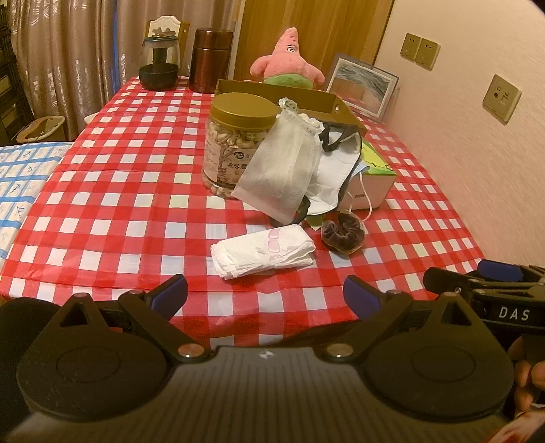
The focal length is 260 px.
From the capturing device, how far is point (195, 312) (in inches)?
9.78

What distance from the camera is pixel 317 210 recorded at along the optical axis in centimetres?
34.4

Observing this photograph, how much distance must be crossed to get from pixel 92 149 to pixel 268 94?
18.25 inches

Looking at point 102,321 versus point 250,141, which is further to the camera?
point 250,141

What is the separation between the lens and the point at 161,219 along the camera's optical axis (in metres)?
0.33

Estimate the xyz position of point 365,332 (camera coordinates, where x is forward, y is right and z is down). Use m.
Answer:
(0.065, 0.029, 0.034)

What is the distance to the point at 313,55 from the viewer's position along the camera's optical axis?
2.457 ft

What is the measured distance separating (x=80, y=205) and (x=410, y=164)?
0.72 metres

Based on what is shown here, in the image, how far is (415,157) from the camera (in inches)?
24.21

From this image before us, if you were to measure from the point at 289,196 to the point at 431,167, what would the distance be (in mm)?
480

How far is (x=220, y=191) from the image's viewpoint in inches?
14.73

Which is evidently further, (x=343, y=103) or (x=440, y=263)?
(x=343, y=103)

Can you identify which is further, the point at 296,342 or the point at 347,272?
the point at 347,272

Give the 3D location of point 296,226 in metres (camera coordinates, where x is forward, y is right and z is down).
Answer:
(0.328, 0.040, 0.014)

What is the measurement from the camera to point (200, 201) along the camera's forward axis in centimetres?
36.6

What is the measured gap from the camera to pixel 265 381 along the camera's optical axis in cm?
4.8

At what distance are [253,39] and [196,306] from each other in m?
0.81

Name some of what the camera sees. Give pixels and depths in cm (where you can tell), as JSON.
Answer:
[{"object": "red-and-white checked tablecloth", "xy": [119, 211], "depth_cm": 31.9}, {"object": "white mesh drawstring pouch", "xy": [283, 167]}, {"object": "white wad", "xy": [262, 251], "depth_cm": 29.5}, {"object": "gold-lidded plastic jar", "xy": [238, 143], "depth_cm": 32.0}, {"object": "dark velvet scrunchie", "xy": [343, 236], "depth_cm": 32.4}]
